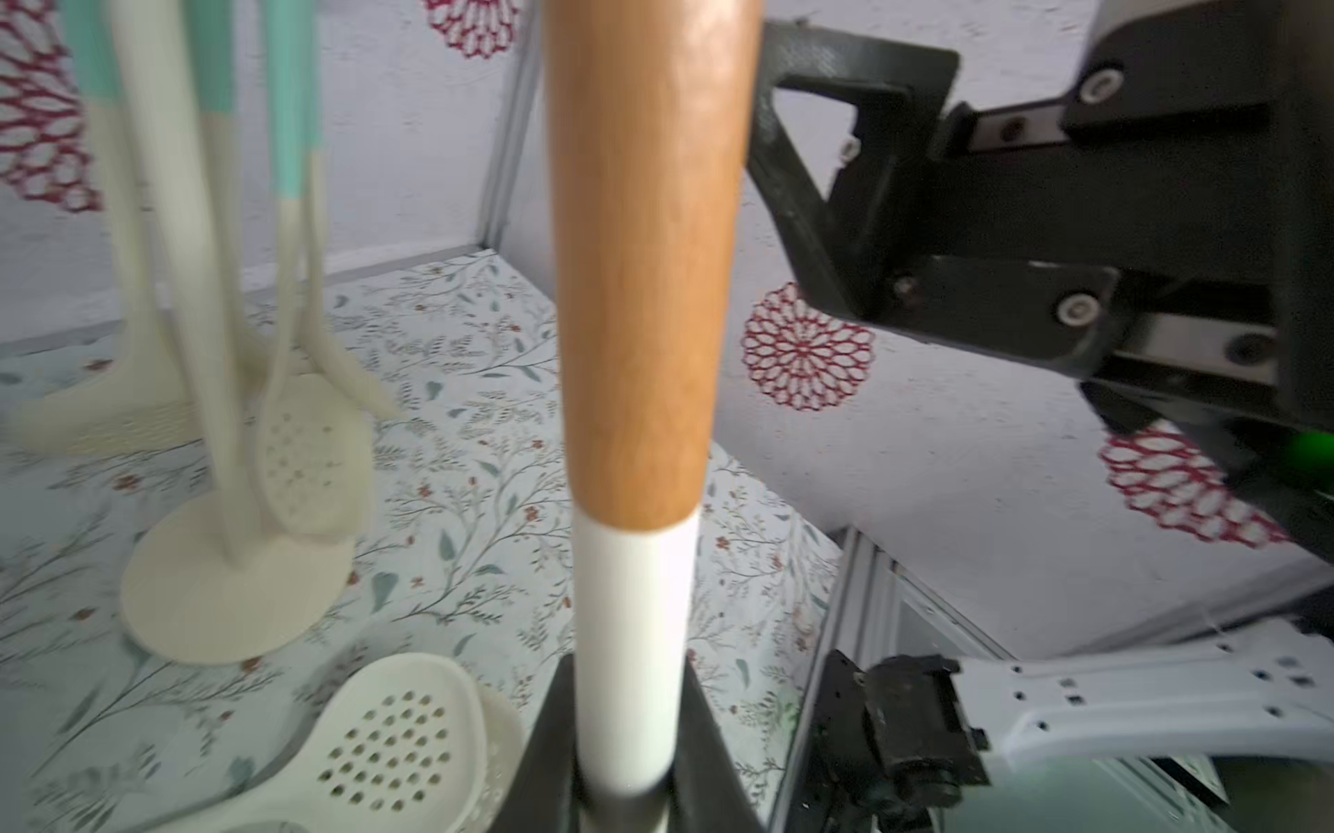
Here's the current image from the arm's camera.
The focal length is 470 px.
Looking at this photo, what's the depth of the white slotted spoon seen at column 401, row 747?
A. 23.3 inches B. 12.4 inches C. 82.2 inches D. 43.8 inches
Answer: B. 12.4 inches
